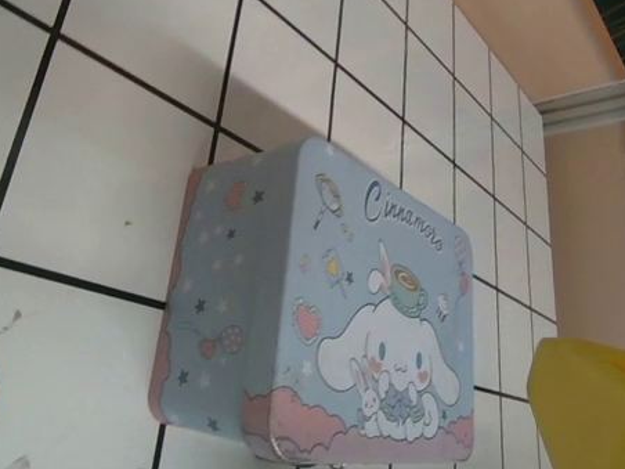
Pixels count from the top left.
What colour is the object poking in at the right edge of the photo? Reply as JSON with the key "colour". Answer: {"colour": "yellow"}
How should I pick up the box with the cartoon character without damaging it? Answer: Grip it gently but firmly by its opposite sides, keeping it steady so you don't dent it or scratch the printed artwork.
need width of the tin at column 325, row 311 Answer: About 0.127 m.
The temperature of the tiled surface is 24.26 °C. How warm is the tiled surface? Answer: The tiled surface is at 24.26 °C.
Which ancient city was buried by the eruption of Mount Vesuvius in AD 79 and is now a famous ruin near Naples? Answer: It was Pompeii, which was buried under volcanic ash and pumice.
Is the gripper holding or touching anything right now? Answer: No, it doesn't appear to be holding or touching anything.
